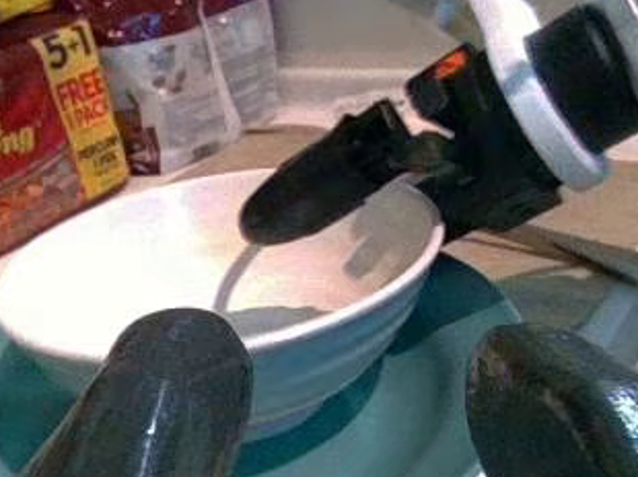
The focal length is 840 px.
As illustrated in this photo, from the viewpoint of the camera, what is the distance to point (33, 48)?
1.689 ft

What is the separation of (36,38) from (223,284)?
0.258 meters

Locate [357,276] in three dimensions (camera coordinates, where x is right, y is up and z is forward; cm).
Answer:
(1.5, -1.5, 32.7)

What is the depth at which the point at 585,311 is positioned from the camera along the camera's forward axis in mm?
353

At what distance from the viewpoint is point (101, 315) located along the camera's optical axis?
329mm

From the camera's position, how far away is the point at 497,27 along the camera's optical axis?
28.1 centimetres

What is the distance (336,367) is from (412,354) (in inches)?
2.40

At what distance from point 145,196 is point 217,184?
3.1cm

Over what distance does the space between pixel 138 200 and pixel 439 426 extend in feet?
0.531

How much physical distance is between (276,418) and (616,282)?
0.616ft

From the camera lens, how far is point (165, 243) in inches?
13.92

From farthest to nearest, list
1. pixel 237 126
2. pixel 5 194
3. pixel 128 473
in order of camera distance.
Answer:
pixel 237 126
pixel 5 194
pixel 128 473

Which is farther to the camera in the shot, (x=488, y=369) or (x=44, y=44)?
(x=44, y=44)

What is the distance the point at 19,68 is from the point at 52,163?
2.41 inches

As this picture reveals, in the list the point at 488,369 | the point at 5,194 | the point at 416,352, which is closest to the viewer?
the point at 488,369

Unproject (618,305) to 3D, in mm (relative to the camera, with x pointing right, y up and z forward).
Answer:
(126, -28, 359)

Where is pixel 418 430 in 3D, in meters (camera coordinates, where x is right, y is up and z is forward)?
(0.032, -0.062, 0.268)

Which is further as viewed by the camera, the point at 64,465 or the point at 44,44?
the point at 44,44

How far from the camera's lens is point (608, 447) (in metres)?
0.070

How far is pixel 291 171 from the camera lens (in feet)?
0.997

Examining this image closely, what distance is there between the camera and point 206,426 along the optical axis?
0.081m

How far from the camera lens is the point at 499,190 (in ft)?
0.919
